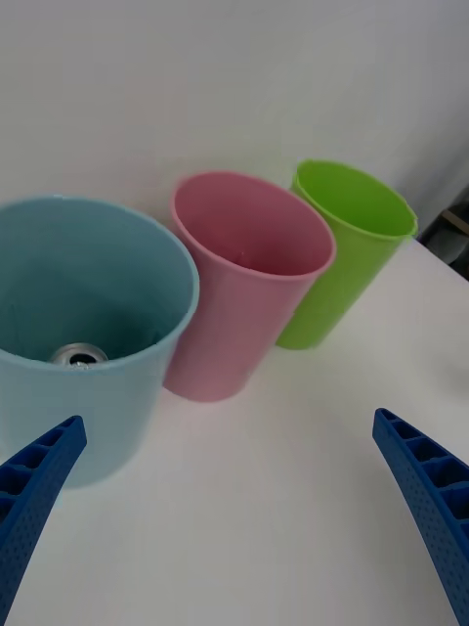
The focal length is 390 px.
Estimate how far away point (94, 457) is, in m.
0.33
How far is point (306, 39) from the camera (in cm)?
45.4
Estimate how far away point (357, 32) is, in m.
0.50
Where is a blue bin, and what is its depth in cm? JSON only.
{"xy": [131, 288], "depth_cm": 35.7}
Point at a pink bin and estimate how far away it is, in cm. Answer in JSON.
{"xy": [253, 255], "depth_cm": 46.5}
